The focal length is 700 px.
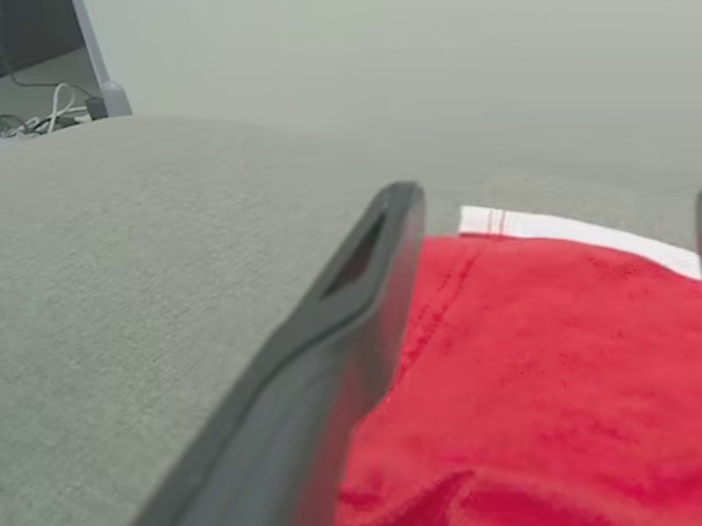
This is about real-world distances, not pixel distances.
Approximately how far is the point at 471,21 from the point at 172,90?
1.931 ft

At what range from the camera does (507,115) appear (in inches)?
31.85

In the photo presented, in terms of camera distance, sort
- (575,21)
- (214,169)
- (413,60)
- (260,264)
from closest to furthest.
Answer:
(260,264)
(214,169)
(575,21)
(413,60)

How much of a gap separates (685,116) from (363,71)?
429mm

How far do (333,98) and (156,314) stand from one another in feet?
2.22

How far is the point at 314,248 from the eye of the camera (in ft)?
1.27

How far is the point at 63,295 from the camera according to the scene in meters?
0.39

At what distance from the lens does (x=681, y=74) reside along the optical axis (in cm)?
64.1

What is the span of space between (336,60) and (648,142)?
1.422 ft

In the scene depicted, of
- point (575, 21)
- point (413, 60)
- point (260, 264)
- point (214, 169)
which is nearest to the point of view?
point (260, 264)

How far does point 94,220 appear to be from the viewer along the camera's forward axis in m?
0.46

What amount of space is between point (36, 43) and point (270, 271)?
2293mm

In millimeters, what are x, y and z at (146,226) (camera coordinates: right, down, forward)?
(-109, -22, 439)

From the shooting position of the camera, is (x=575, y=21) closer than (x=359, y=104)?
Yes

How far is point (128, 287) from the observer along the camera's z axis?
38.1 centimetres

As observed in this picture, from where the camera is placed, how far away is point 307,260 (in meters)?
0.38

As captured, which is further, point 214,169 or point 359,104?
point 359,104

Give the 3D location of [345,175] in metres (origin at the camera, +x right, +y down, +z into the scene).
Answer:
(-0.003, -0.058, 0.473)

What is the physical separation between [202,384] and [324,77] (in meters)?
0.73

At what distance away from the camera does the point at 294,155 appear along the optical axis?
51.7 cm

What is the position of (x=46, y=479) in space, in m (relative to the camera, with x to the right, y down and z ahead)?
(-0.100, 0.074, 0.281)

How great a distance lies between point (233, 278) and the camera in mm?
373
